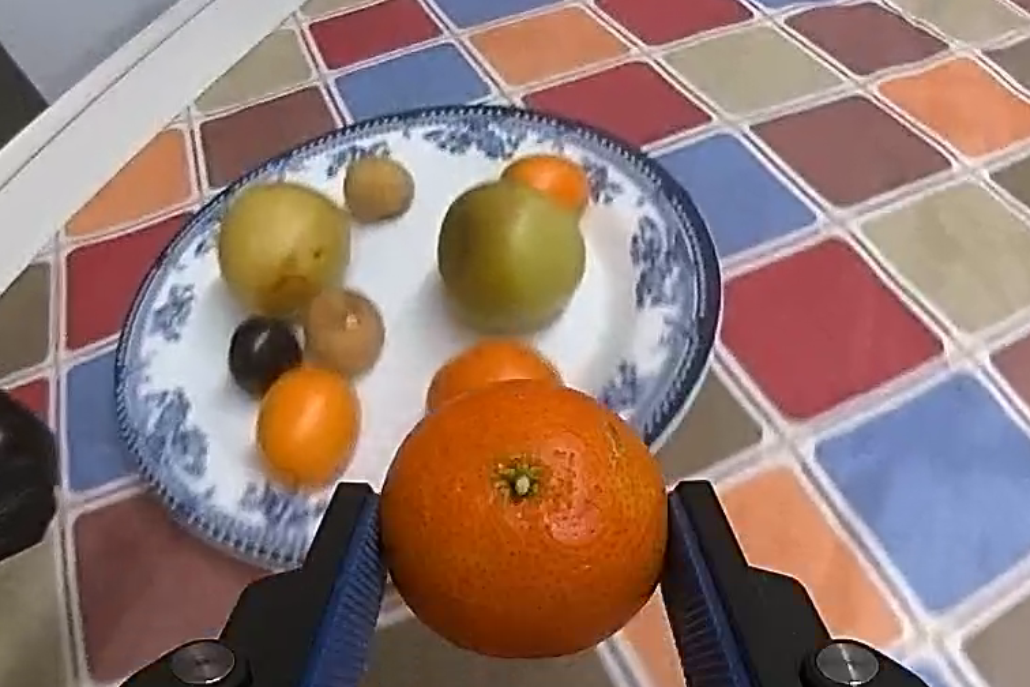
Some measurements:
Prompt: Could you tell me the width of the round orange at (308, 413), in cm? Digits only.
Response: 3.1

Prompt: Compute the depth of the round orange at (308, 413) in camera coordinates. Use cm. Digits only.
Response: 23.9

